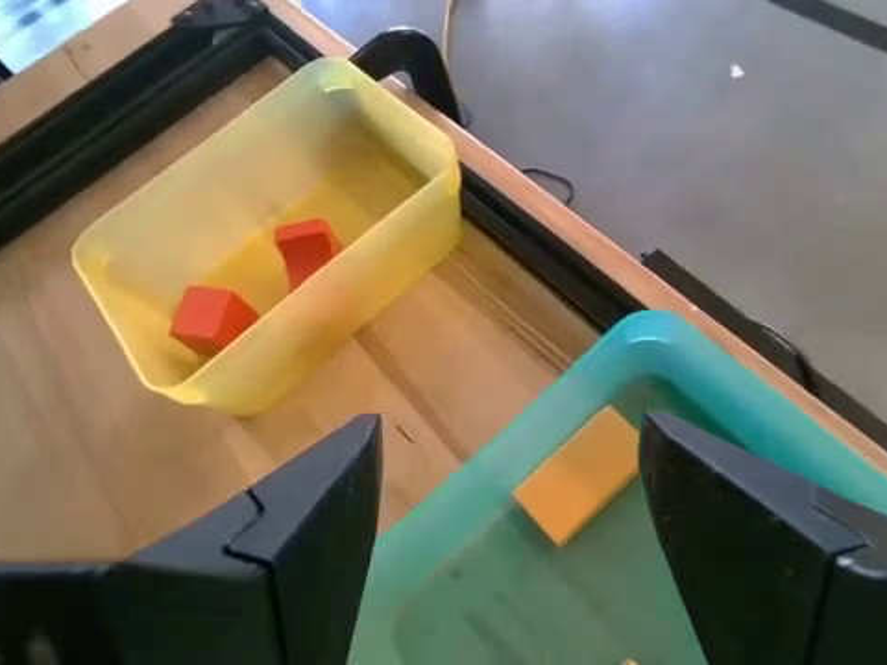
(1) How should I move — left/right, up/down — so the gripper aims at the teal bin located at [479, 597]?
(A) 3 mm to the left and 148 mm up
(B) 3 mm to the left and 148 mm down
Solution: B
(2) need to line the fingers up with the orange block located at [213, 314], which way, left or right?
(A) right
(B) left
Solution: B
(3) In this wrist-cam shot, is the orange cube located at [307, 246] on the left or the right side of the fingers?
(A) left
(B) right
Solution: A
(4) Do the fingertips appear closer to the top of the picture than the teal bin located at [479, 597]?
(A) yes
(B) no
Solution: A
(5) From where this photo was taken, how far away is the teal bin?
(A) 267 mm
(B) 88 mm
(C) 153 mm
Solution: A
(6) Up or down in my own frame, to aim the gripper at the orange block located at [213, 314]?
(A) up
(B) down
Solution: B
